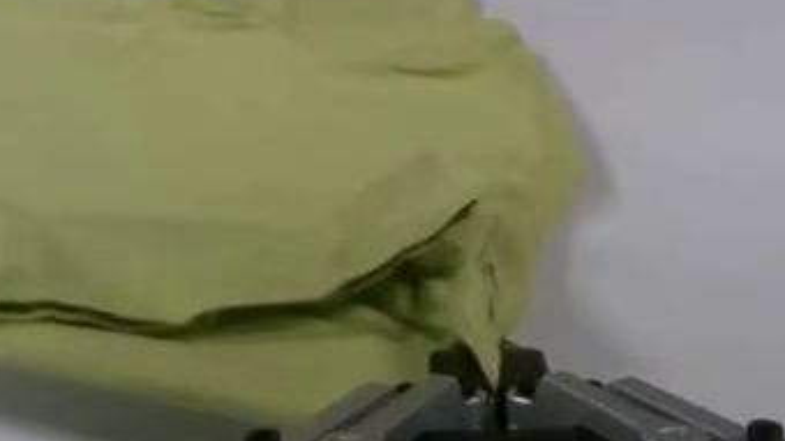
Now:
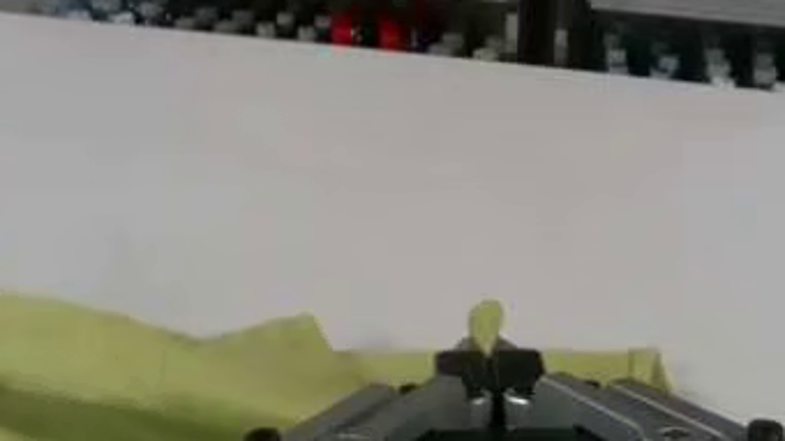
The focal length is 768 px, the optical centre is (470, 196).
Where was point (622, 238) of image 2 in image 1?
[513, 27]
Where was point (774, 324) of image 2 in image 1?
[624, 80]
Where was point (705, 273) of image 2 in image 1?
[576, 49]
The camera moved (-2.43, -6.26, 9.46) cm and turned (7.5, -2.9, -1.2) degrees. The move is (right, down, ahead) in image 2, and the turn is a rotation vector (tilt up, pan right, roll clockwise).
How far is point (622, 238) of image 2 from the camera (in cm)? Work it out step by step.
Match in image 1: (513, 27)
Lens distortion: small
Without the rotation = (513, 27) rotated by (-7.5, 2.9, 1.2) degrees = (553, 131)
Disparity in y = 131 - 238 = -107 px
Pixels from centre = 131 - 196 = -65 px
Depth = (focal length · move down - pixels from centre · move ahead) / disparity = (768 · (-6.26) - (-65) · 9.46) / (-107) = (-4807.68 - (-614.9)) / (-107) = -4192.78 / (-107) = 39.2 cm
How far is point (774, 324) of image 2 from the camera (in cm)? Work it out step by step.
Match in image 1: (624, 80)
Lens distortion: small
Without the rotation = (624, 80) rotated by (-7.5, 2.9, 1.2) degrees = (664, 184)
Disparity in y = 184 - 324 = -140 px
Pixels from centre = 184 - 196 = -12 px
Depth = (focal length · move down - pixels from centre · move ahead) / disparity = (768 · (-6.26) - (-12) · 9.46) / (-140) = (-4807.68 - (-113.52)) / (-140) = -4694.16 / (-140) = 33.5 cm
